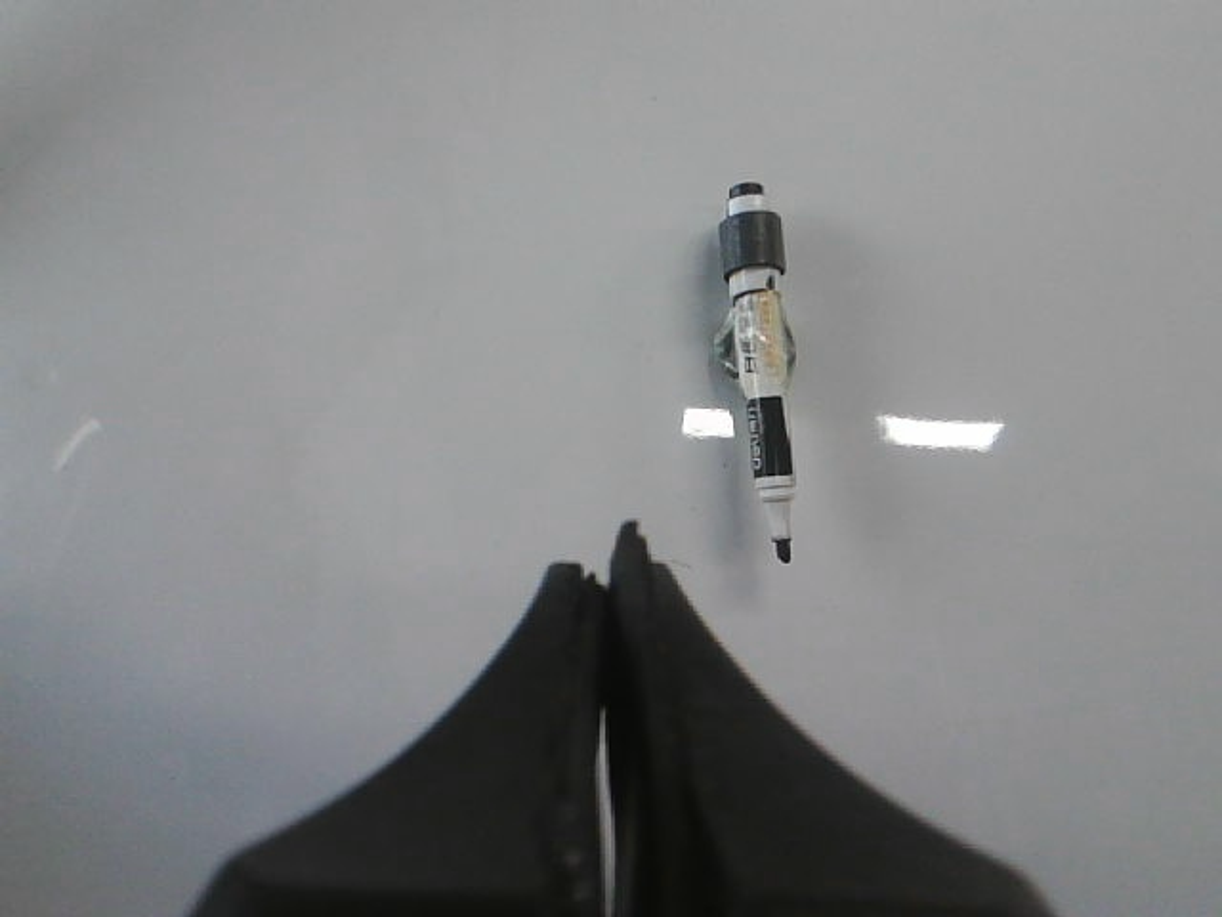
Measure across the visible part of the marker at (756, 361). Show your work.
Actual size ≈ 13.8 cm
Edges: (737, 186), (778, 556)
Apparent size = √((778 - 737)² + (556 - 186)²) = 372 px
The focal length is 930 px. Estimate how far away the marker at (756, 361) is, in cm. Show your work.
Depth = focal length · actual size / apparent size = 930 · 13.8 / 372 = 34.5 cm
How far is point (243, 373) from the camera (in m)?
0.361
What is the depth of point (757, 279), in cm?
34.1
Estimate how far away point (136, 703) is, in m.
0.350
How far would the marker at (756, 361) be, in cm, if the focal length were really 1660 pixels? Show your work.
Depth = focal length · actual size / apparent size = 1660 · 13.8 / 372 = 61.6 cm
